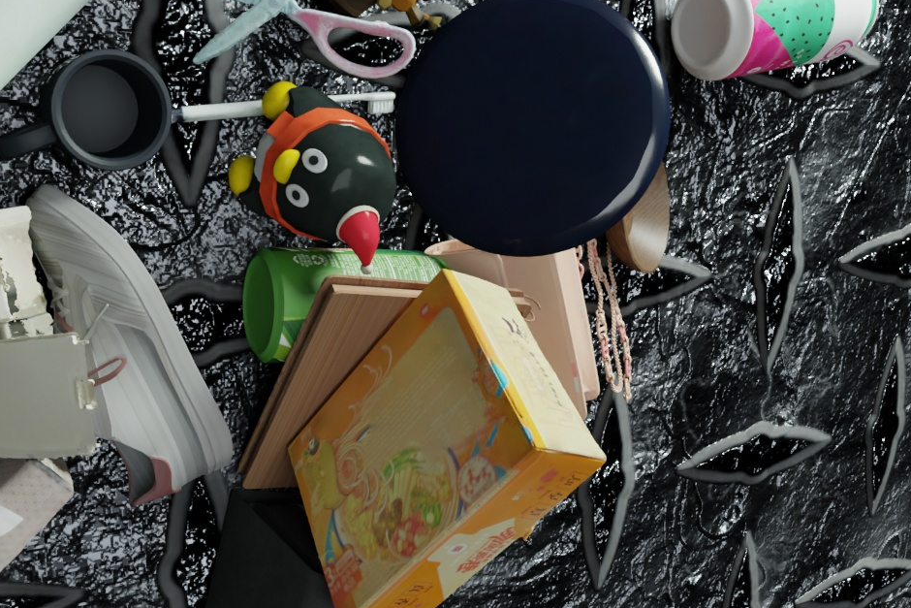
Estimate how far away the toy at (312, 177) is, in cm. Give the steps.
Edges: (231, 163), (378, 243)
Physical size across the line of sight ≈ 11.6 cm
Size in pixels = √((378 − 231)² + (243 − 163)²) = 167 px
Focal length ≈ 890 px
Distance = focal length × physical size ÷ size in pixels = 890 × 11.6 ÷ 167 = 61.8 cm
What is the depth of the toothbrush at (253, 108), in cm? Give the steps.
Edges: (171, 118), (392, 102)
Physical size across the line of sight ≈ 16.1 cm
Size in pixels = √((392 − 171)² + (118 − 102)²) = 222 px
Distance = focal length × physical size ÷ size in pixels = 890 × 16.1 ÷ 222 = 64.5 cm
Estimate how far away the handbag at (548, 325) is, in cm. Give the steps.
Edges: (428, 247), (586, 414)
Physical size across the line of sight ≈ 19.7 cm
Size in pixels = √((586 − 428)² + (414 − 247)²) = 230 px
Distance = focal length × physical size ÷ size in pixels = 890 × 19.7 ÷ 230 = 76.2 cm
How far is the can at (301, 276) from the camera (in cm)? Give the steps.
Edges: (255, 354), (433, 256)
Physical size across the line of sight ≈ 15.1 cm
Size in pixels = √((433 − 255)² + (354 − 256)²) = 203 px
Distance = focal length × physical size ÷ size in pixels = 890 × 15.1 ÷ 203 = 66.2 cm
